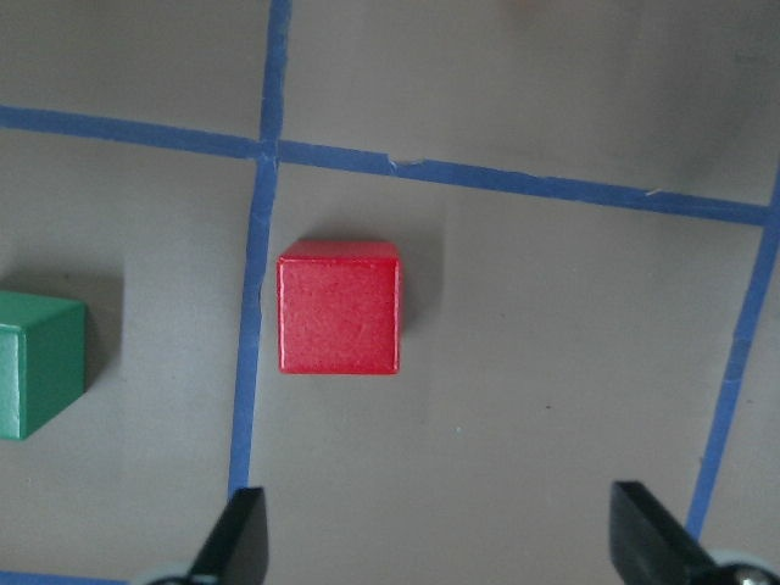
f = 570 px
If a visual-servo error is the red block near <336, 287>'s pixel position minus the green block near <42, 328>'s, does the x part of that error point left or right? right
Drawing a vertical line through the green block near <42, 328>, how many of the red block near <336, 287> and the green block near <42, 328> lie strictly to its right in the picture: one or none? one
